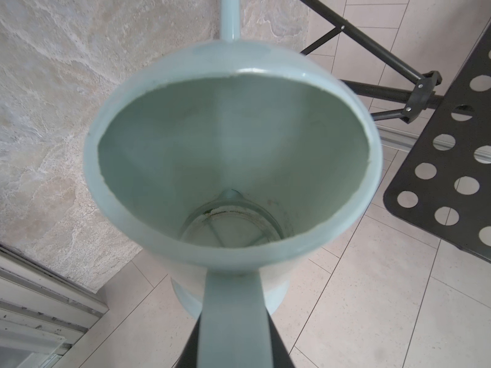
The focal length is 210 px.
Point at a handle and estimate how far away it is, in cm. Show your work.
Pixel: (234, 335)
Opposite edges: (200, 319), (268, 319)
Span in pixels = 268 - 200 = 68 px
Real span ≈ 1.8 cm
Distance = focal length * real span / span in pixels = 210 * 1.8 / 68 = 5.6 cm
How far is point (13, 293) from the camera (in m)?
0.234
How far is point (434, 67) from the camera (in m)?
0.444
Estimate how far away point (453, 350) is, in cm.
30.2
